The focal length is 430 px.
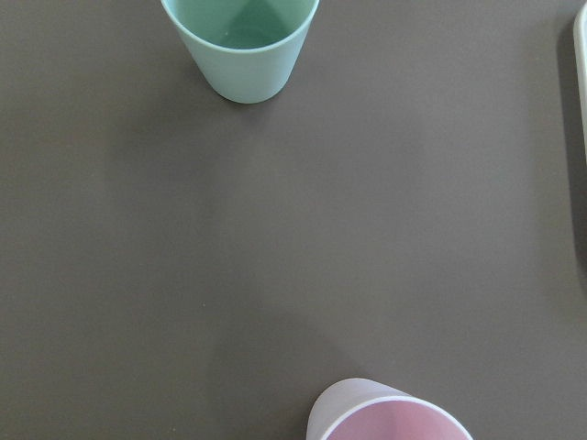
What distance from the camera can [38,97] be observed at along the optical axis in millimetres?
267

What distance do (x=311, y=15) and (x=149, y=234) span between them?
0.15 metres

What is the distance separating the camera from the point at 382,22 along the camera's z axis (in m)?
0.29

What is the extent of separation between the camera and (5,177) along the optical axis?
25.8 centimetres

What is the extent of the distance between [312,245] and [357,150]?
0.223 ft

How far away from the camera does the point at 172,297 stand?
0.26 metres

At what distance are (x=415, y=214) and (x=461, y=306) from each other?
63 millimetres

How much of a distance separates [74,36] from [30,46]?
28 mm

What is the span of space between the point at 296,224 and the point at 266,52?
106 millimetres

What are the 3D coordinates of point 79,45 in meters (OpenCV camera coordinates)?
(-0.138, -0.114, 0.273)

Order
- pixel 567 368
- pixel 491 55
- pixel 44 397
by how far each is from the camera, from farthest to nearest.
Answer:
pixel 491 55
pixel 567 368
pixel 44 397

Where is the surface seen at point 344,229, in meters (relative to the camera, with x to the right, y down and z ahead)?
(0.032, 0.004, 0.267)

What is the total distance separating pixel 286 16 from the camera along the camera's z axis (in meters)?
0.26

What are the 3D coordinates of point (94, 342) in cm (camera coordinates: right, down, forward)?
(-11.6, 7.0, 24.8)

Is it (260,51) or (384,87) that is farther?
(384,87)

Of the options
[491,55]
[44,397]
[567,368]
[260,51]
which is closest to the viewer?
[260,51]

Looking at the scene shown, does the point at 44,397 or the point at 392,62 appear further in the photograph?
the point at 392,62

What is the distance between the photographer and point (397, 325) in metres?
0.26

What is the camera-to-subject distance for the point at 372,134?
0.28 meters

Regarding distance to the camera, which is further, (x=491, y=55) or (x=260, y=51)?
(x=491, y=55)

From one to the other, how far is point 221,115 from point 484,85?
177 millimetres

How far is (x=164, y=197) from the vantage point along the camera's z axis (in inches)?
10.35

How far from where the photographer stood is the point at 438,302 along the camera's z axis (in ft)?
0.87
